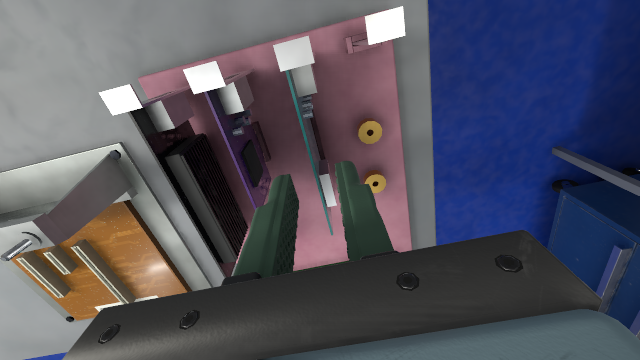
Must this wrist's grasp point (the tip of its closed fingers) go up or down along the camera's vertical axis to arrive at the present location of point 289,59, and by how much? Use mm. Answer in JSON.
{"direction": "up", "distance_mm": 62}

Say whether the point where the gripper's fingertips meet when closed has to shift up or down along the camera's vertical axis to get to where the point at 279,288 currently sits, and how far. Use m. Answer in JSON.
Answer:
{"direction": "down", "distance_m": 0.024}

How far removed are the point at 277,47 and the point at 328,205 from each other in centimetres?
11.4

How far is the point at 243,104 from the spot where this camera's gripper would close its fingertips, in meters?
0.071

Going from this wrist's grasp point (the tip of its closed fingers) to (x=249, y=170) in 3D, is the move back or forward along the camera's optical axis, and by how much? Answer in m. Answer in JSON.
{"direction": "forward", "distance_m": 0.034}

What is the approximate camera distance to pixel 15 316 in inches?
13.71

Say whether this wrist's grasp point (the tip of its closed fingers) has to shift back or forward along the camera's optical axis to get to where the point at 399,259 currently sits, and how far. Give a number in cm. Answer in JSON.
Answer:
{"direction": "back", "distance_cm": 9.1}

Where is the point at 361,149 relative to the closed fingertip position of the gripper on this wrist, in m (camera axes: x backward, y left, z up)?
(-0.086, -0.040, 0.029)

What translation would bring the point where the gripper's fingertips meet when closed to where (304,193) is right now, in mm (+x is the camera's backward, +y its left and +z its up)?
(-107, 13, -12)

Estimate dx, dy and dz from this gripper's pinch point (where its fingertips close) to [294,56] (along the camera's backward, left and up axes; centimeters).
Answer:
(2.1, 1.1, 6.4)

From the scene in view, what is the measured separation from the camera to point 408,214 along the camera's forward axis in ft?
0.899

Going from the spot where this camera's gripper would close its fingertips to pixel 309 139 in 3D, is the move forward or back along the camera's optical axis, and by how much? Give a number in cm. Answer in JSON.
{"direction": "forward", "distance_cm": 2.4}

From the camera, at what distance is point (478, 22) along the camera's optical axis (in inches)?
35.80

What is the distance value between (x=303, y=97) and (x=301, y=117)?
0.145 feet

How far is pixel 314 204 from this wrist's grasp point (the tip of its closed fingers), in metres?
0.115

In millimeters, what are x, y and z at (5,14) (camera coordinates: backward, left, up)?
(-190, 227, 119)

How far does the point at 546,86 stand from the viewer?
1015 mm

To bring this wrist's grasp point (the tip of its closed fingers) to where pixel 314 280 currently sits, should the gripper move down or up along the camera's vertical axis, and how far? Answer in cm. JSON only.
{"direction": "down", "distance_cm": 2.2}

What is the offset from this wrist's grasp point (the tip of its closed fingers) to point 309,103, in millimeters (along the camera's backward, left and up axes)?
(-24, 5, 53)
